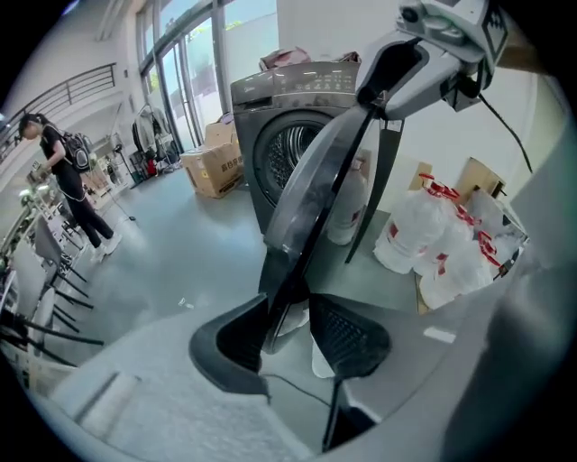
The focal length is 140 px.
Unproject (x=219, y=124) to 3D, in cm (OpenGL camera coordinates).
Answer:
(-73.4, 112.5, -115.5)

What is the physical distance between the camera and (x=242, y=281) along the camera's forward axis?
0.702 meters

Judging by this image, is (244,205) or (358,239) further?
(244,205)

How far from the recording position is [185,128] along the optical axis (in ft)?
6.054

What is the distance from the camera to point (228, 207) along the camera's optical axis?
1.210 m

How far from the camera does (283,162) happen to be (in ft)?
1.851

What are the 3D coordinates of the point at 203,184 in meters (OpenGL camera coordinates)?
(-0.888, 0.463, -1.256)

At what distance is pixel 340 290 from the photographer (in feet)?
2.162

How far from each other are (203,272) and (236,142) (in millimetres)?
1271

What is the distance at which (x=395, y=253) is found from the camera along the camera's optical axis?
2.079 ft

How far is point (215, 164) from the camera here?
1.134 metres

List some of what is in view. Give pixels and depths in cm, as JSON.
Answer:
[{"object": "open drum", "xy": [293, 149], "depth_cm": 49.2}, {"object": "cardboard box", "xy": [212, 167], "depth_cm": 111.0}]

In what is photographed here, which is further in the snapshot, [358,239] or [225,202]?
[225,202]

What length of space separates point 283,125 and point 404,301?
1.019 meters

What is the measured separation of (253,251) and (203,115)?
7.710ft

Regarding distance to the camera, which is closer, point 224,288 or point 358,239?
point 358,239

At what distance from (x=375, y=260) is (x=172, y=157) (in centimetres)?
371.7

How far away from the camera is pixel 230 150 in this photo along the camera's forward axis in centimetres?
121.4
